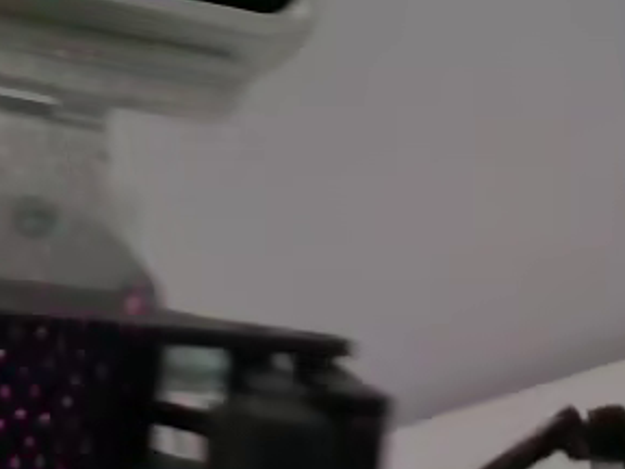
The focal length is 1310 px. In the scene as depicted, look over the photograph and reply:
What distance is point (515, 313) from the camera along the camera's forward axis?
0.773 metres

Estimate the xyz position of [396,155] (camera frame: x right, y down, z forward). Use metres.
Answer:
(0.047, -0.045, 0.737)

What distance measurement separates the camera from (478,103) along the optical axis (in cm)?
74.6

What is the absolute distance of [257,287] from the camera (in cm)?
72.7

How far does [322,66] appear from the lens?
717 millimetres

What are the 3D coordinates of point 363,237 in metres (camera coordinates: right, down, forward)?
(0.028, 0.002, 0.739)

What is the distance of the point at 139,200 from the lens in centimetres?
69.9

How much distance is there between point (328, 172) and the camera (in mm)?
727

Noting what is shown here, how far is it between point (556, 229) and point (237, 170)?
0.646ft

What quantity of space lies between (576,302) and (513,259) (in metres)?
0.051

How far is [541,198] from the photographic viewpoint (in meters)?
0.767

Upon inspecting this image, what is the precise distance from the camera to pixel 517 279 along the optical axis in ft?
2.528

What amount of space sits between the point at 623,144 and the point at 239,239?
240mm

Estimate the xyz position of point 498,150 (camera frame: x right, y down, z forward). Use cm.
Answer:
(10.7, -4.9, 75.4)

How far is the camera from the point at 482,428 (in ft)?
2.365

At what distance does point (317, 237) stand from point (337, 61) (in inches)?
3.85
